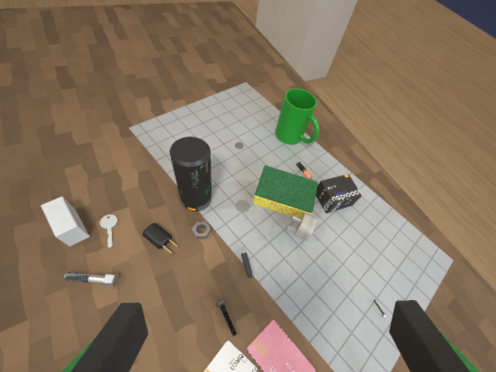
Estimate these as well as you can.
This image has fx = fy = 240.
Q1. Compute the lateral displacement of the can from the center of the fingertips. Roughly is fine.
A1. left 0.10 meters

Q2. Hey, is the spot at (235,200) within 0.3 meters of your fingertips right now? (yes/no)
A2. no

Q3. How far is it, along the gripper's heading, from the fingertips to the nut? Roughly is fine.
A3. 0.29 meters

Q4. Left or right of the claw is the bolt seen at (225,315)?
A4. left

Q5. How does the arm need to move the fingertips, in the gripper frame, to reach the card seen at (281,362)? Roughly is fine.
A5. right 0.02 meters; down 0.25 meters; forward 0.16 meters

